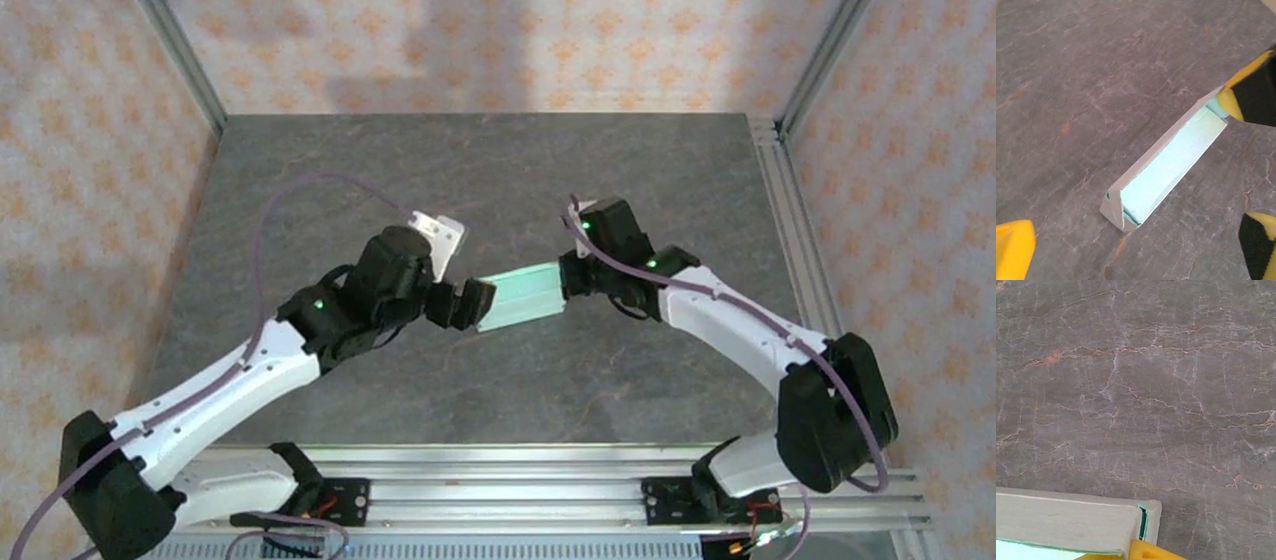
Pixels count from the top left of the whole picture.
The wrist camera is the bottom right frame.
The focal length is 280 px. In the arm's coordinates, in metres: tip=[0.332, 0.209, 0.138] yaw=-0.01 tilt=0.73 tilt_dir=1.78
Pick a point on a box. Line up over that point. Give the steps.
Box: pixel (1003, 526)
Where the gripper would land: (1159, 536)
Offset right in the picture ≈ -0.039 m
Offset up in the picture ≈ 0.009 m
Picture right, in the arm's axes = (cos(yaw), sin(yaw)) = (cos(-0.01), sin(-0.01)) = (1.000, -0.010)
Picture up, in the arm's axes = (-sin(yaw), cos(yaw)) = (0.010, 1.000)
Move = offset right · picture right + offset up · picture up = -0.039 · (1.000, -0.010) + 0.009 · (0.010, 1.000) = (-0.039, 0.009) m
Goal = tip + move = (0.332, 0.209) + (-0.039, 0.009) = (0.293, 0.218) m
Distance to move = √((-0.039)² + 0.009²) = 0.040 m
Already lined up (within 0.02 m)? 0.040 ≥ 0.02, so no
